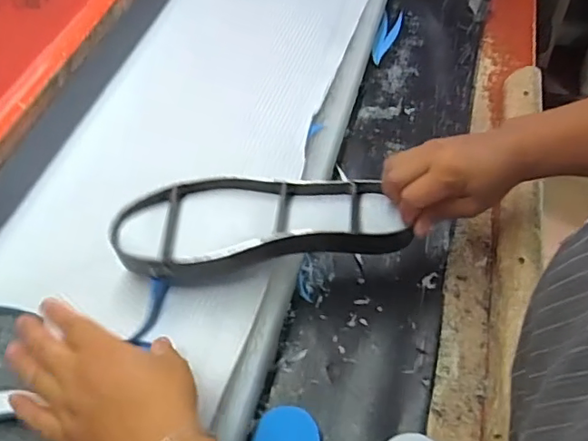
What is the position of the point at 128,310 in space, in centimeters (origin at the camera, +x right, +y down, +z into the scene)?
(-21.0, 11.5, 73.1)

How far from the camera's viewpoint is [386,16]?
0.840 meters

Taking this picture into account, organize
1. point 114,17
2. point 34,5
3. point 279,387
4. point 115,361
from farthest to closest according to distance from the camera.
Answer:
point 114,17 → point 34,5 → point 279,387 → point 115,361

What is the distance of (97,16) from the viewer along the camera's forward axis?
0.679 metres

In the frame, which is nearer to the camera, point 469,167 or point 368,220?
point 469,167

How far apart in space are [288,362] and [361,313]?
84mm

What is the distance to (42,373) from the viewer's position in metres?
0.397

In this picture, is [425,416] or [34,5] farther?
[34,5]

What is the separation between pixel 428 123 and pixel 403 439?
1.246 ft

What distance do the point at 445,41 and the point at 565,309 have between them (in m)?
0.547

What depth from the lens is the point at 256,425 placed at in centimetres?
48.3

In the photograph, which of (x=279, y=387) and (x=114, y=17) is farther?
(x=114, y=17)

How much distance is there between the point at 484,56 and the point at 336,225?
366 mm

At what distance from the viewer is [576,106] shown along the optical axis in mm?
470

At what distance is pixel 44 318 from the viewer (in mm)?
426

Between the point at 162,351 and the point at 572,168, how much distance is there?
14.42 inches

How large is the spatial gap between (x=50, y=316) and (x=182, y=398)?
0.128 m

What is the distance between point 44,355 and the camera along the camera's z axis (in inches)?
15.93

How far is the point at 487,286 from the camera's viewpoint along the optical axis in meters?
0.524

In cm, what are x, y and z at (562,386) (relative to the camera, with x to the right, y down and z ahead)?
(13.2, 8.2, 27.0)

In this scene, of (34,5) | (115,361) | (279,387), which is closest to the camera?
(115,361)

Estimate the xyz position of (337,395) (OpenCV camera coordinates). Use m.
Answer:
(0.038, 0.153, 0.491)

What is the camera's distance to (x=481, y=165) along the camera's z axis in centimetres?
45.9
